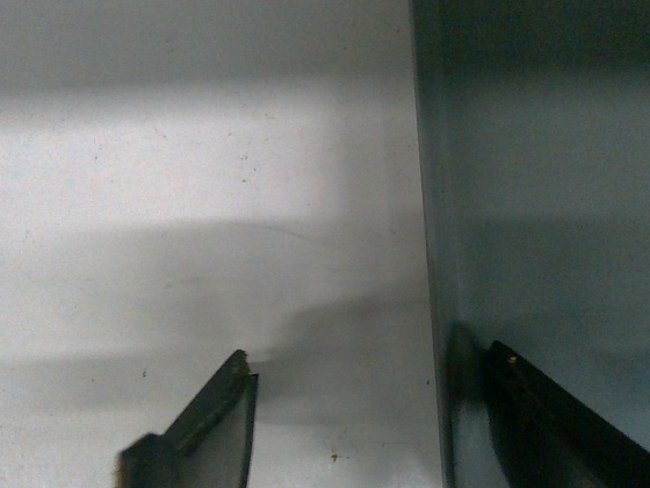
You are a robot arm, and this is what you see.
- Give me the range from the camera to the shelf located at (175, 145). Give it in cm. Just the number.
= 11
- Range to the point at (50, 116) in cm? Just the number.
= 11
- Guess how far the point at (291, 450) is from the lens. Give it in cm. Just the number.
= 10
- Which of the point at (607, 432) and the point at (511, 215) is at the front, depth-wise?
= point at (607, 432)
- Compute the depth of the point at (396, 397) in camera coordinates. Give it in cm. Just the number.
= 10
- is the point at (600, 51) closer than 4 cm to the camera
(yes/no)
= no
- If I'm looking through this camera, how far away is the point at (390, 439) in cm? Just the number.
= 10
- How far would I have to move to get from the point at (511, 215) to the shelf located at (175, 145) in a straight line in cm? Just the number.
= 8
